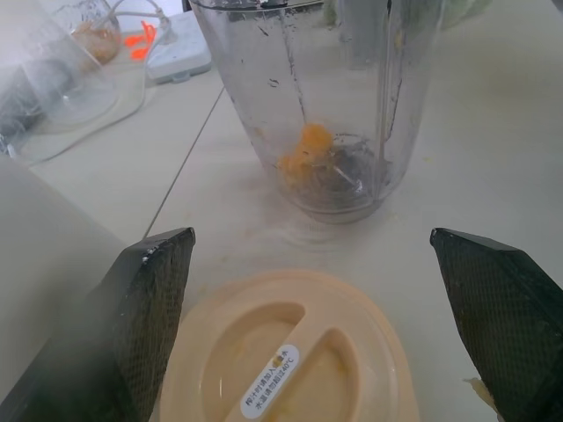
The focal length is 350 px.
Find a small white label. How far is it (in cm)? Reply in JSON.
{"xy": [271, 394], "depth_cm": 16.1}
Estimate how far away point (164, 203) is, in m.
0.306
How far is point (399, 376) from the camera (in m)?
0.161
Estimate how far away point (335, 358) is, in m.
0.175
